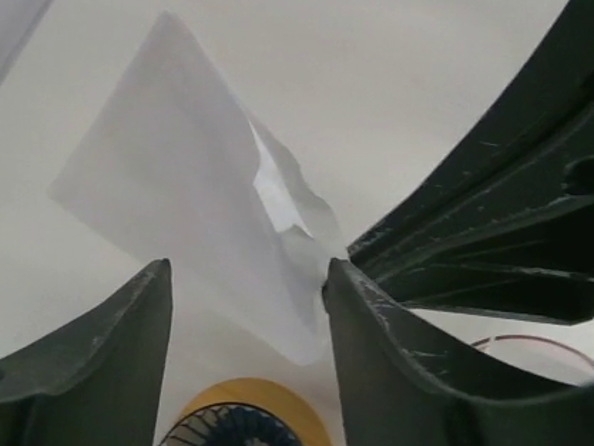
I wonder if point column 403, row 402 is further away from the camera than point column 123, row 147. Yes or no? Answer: no
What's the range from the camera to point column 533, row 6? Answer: 0.621 meters or so.
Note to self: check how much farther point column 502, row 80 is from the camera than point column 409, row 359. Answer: Roughly 0.516 meters farther from the camera.
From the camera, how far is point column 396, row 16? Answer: About 0.624 meters.
